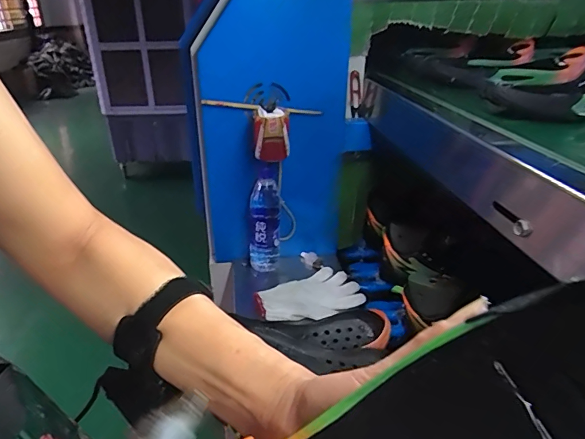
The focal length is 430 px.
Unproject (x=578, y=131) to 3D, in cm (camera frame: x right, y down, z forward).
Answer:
(36.0, -11.1, 56.6)

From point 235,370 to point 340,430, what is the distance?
0.079 m

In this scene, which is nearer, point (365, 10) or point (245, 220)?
point (365, 10)

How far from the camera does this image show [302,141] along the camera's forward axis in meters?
0.952

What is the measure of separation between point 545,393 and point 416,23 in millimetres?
806

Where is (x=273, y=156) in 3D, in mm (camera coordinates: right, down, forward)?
(-36, -115, 780)

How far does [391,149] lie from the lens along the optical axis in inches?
31.51

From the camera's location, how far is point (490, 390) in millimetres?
178

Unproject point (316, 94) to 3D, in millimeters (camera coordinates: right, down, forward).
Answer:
(49, -268, 924)

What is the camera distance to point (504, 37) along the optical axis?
877 mm

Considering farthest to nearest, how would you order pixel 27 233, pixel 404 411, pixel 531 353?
pixel 27 233 → pixel 404 411 → pixel 531 353

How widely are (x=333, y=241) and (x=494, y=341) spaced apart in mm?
785

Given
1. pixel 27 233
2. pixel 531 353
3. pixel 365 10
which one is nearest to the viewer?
pixel 531 353

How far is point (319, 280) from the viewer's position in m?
0.875

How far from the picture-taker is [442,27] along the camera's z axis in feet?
2.753

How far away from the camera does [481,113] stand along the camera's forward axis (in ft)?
1.953

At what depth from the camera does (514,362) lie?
0.576 ft

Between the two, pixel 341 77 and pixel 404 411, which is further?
pixel 341 77

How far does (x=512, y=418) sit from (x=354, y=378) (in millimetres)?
70

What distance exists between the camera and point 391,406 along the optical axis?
7.71 inches

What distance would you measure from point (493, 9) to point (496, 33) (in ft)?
0.231

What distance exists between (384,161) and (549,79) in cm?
29.8

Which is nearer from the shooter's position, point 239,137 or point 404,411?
point 404,411
